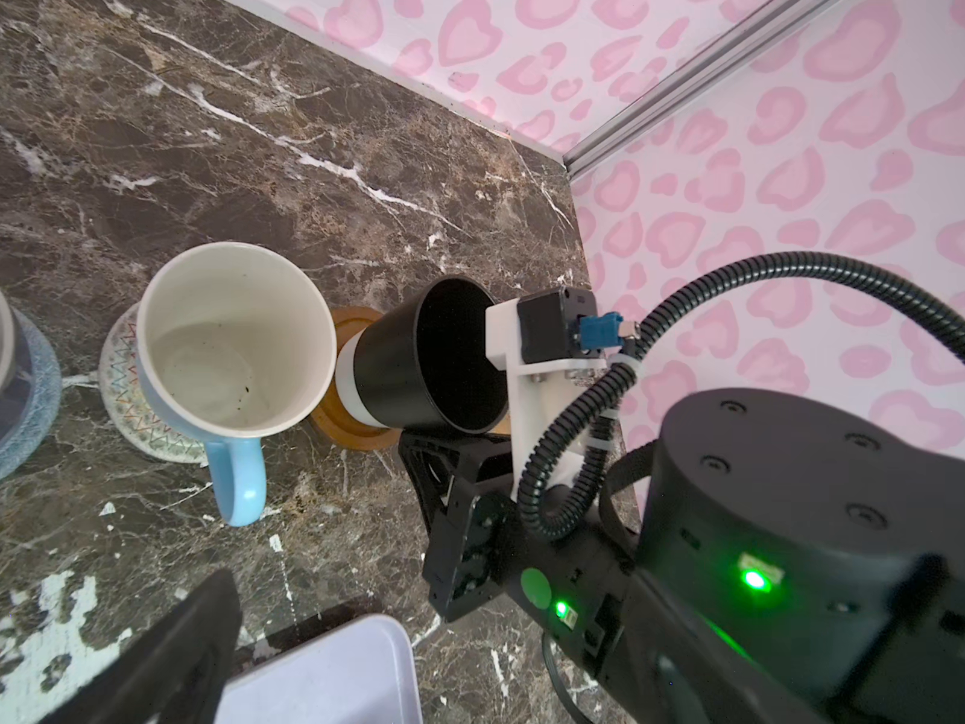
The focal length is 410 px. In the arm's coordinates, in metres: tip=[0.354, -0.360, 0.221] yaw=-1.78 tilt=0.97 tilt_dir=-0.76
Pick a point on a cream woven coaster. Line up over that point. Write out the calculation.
Cream woven coaster: at (127, 388)
Spot straight below the gripper: (218, 541)
Gap right in the picture: about -0.061 m
Gap up in the picture: about 0.080 m
Picture right, in the arm's axes = (cos(yaw), sin(yaw)) = (cos(-1.78), sin(-1.78)) = (-0.208, -0.978)
Picture up, in the arm's axes = (-sin(yaw), cos(yaw)) = (0.978, -0.208)
Move = gap right * picture right + gap up * picture up = -0.061 * (-0.208, -0.978) + 0.080 * (0.978, -0.208) = (0.091, 0.043) m
Goal = tip + move = (0.354, -0.360) + (0.091, 0.043) = (0.445, -0.317) m
Length of the move = sqrt(0.091^2 + 0.043^2) = 0.101 m
Lined up before the move (within 0.02 m)? 0.101 >= 0.02, so no
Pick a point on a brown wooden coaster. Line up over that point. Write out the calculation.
Brown wooden coaster: at (347, 433)
Spot straight below the gripper: (218, 541)
Gap right in the picture: about 0.076 m
Gap up in the picture: about 0.067 m
Picture right, in the arm's axes = (cos(yaw), sin(yaw)) = (cos(-1.78), sin(-1.78)) = (-0.208, -0.978)
Picture up, in the arm's axes = (-sin(yaw), cos(yaw)) = (0.978, -0.208)
Move = gap right * picture right + gap up * picture up = 0.076 * (-0.208, -0.978) + 0.067 * (0.978, -0.208) = (0.050, -0.088) m
Goal = tip + move = (0.354, -0.360) + (0.050, -0.088) = (0.404, -0.448) m
Length of the move = sqrt(0.050^2 + (-0.088)^2) = 0.101 m
Lined up before the move (within 0.02 m)? 0.101 >= 0.02, so no
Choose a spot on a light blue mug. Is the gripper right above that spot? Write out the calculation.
Light blue mug: at (234, 339)
Spot straight below the gripper: (218, 541)
Gap right in the picture: about -0.011 m, after correcting for the viewing angle (in raw pixels, the point is right of the landing spot)
Gap up in the picture: about 0.117 m
Picture right, in the arm's axes = (cos(yaw), sin(yaw)) = (cos(-1.78), sin(-1.78)) = (-0.208, -0.978)
Picture up, in the arm's axes = (-sin(yaw), cos(yaw)) = (0.978, -0.208)
Move = gap right * picture right + gap up * picture up = -0.011 * (-0.208, -0.978) + 0.117 * (0.978, -0.208) = (0.117, -0.014) m
Goal = tip + move = (0.354, -0.360) + (0.117, -0.014) = (0.471, -0.374) m
Length of the move = sqrt(0.117^2 + (-0.014)^2) = 0.118 m
Lined up (within 0.02 m)? 0.118 >= 0.02, so no
